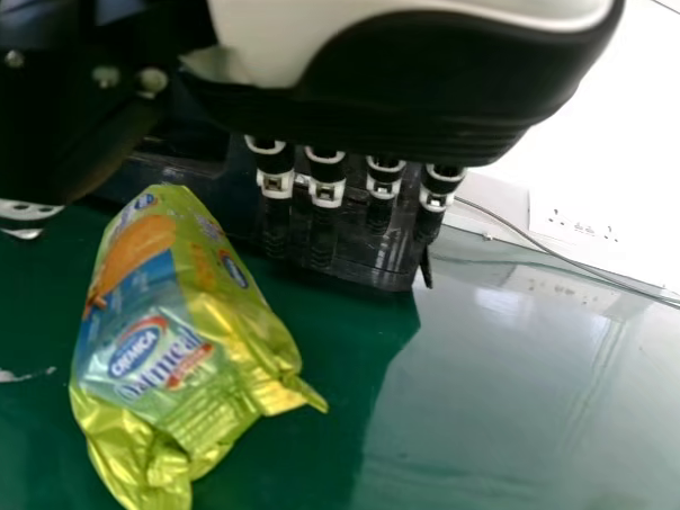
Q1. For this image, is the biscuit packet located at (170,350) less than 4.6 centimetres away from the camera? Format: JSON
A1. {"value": false}

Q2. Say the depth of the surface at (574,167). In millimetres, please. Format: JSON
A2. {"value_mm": 672}

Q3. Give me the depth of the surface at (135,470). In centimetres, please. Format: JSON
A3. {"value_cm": 8.1}

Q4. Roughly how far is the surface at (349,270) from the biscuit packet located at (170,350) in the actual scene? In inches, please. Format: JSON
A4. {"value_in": 6.5}

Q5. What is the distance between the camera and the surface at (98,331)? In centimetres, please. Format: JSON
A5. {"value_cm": 8.9}

